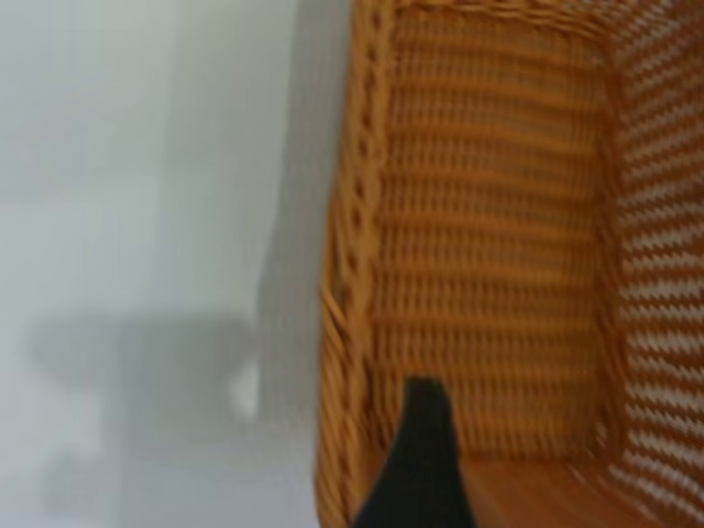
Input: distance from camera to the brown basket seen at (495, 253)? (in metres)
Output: 0.335
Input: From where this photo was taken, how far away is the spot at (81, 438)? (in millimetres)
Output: 282
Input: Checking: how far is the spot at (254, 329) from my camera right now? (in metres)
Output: 0.308
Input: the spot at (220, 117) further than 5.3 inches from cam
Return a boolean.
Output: true
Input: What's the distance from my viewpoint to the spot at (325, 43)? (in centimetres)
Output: 34.2
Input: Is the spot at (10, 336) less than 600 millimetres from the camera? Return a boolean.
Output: true
